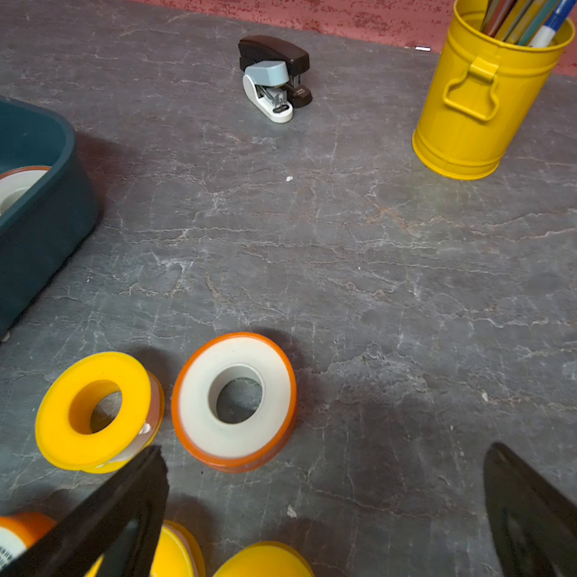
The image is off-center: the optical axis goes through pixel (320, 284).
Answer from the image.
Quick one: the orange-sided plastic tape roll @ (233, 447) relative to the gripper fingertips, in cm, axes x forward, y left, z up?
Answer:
(7.9, 4.6, -3.3)
